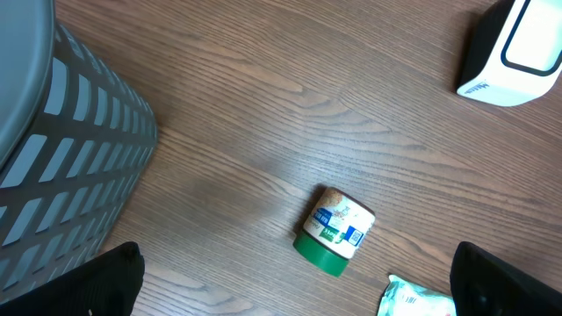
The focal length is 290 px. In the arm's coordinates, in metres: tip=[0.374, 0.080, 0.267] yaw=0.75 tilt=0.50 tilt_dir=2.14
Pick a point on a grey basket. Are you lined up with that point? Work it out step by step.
Grey basket: at (79, 140)
Where the gripper would land: (260, 191)
Gap right in the picture: about -0.108 m
Gap up in the picture: about 0.044 m
Picture right, in the arm's axes = (cos(yaw), sin(yaw)) = (cos(0.75), sin(0.75)) = (0.732, 0.682)
Picture up, in the arm's axes = (-sin(yaw), cos(yaw)) = (-0.682, 0.732)
Move = gap right * picture right + gap up * picture up = -0.108 * (0.732, 0.682) + 0.044 * (-0.682, 0.732) = (-0.109, -0.041) m
Target = tip + move = (0.374, 0.080) + (-0.109, -0.041) = (0.265, 0.039) m
Distance to move = sqrt((-0.109)^2 + (-0.041)^2) = 0.116 m
Lined up (within 0.02 m)? 0.116 >= 0.02, so no
